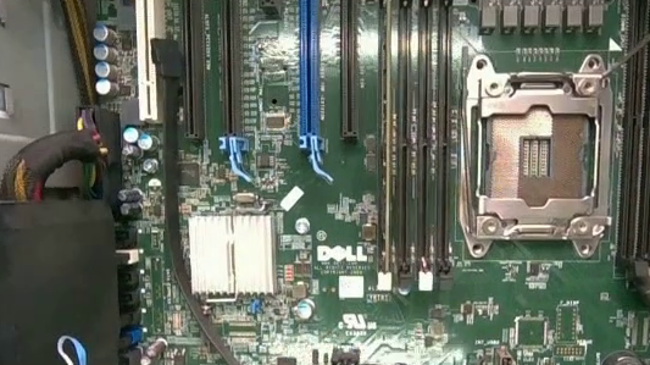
Measuring each object's horizontal distance from the right edge of the image, which is closer, the processor socket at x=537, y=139 or the finned silver heatsink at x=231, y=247?
the processor socket
Turned upside down by a half turn, would the image show the processor socket in its left half?
yes
Does a band rising from the image's bottom edge touch the finned silver heatsink before it touches the processor socket?
yes
